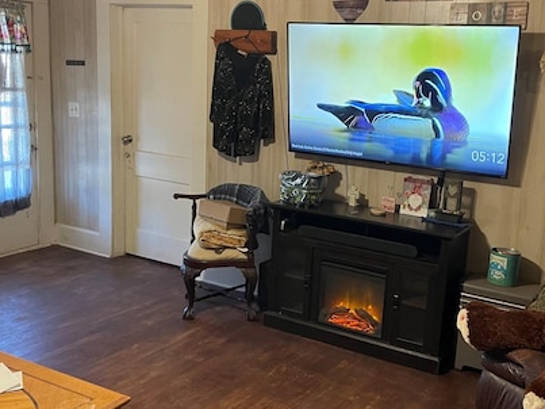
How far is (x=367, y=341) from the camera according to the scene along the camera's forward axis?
3650 millimetres

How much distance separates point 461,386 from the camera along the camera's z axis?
10.9ft

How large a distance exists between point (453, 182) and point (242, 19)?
5.84ft

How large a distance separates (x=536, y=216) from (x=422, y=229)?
63 cm

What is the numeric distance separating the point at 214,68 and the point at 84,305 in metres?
1.78

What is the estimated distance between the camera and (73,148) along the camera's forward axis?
5376mm

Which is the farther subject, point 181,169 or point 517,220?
point 181,169

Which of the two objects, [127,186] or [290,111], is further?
[127,186]

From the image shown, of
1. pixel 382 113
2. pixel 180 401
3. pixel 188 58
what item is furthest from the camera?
pixel 188 58

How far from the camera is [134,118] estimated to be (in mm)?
5137

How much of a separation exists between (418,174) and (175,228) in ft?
6.82

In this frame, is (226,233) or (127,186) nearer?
(226,233)

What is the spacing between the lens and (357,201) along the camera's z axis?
156 inches

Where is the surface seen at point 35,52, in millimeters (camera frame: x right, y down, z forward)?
(-1842, -1192, 5203)

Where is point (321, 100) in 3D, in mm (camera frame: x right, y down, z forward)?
(297, -629, 3921)

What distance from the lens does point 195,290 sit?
446cm

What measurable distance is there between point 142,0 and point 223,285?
213 cm

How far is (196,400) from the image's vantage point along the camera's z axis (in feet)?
10.2

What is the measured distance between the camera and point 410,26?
3.50 meters

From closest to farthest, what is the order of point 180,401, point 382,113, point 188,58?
point 180,401, point 382,113, point 188,58

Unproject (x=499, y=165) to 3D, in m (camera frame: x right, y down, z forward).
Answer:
(1.21, -0.21, 3.39)

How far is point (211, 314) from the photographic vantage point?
164 inches

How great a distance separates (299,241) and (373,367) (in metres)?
0.85
